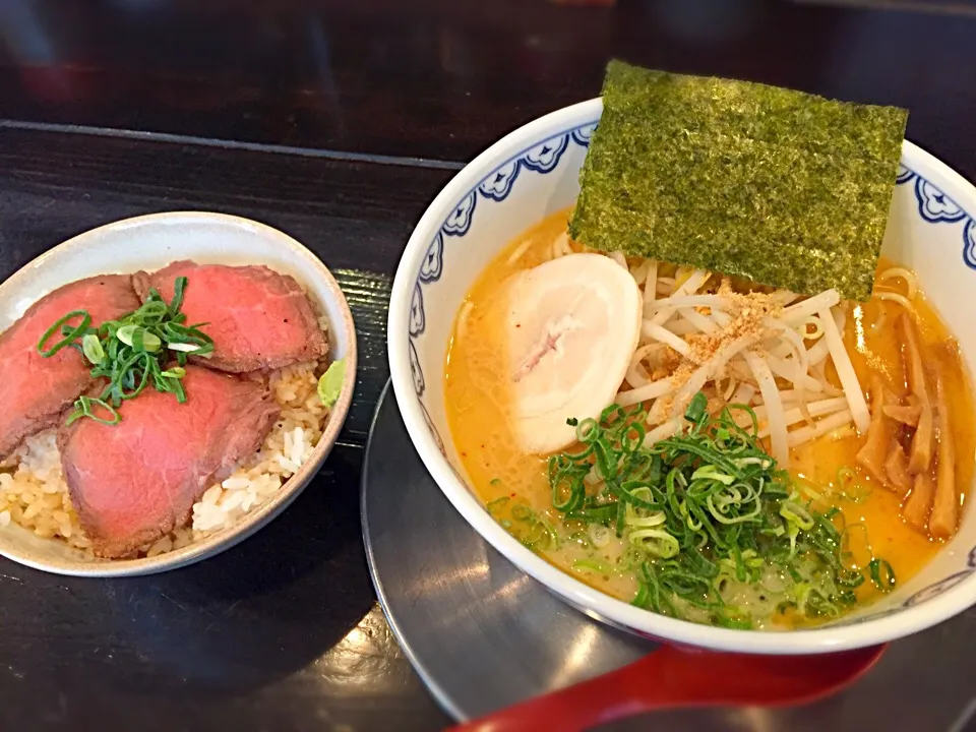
The nori seaweed sheet is at a depth of 0.39 m.
The slice of chashu pork at 568,345 and point 654,368 are 0.03 m apart.
The 3D distance between point 651,591 and the nori seaweed sheet at 740,180 comes to 0.14 m.
Looking at the slice of chashu pork and point 346,202, what sits nearer the lens is the slice of chashu pork.
